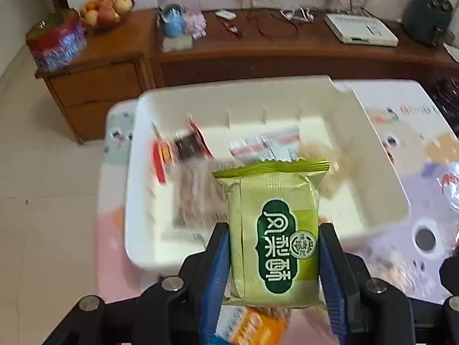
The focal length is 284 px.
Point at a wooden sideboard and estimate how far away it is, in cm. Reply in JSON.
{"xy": [272, 51], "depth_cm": 113.7}
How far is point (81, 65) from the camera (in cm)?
85.3
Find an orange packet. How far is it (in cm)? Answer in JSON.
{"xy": [260, 331], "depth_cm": 25.8}
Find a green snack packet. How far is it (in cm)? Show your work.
Position in the image: (273, 235)
Edge pixels: (271, 160), (275, 306)
Span in pixels = sqrt((275 - 271)**2 + (306 - 160)**2) = 146 px
Physical span ~ 6.3 cm
Depth = focal length * physical span / span in pixels = 284 * 6.3 / 146 = 12.3 cm
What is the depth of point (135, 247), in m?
0.26
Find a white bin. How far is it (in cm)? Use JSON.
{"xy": [382, 189], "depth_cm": 35.2}
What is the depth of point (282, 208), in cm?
11.6
